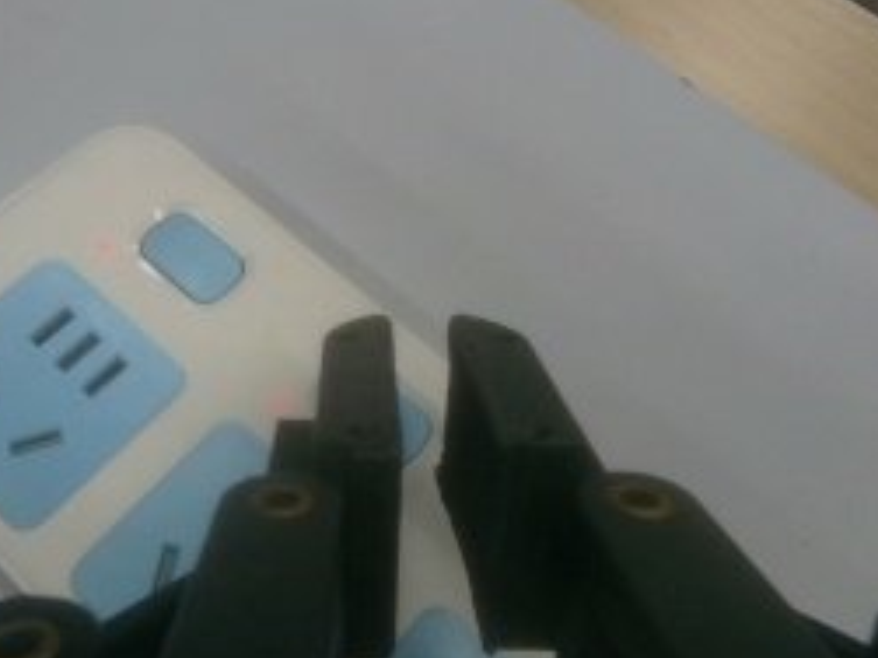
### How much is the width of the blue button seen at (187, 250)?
Around 11 millimeters.

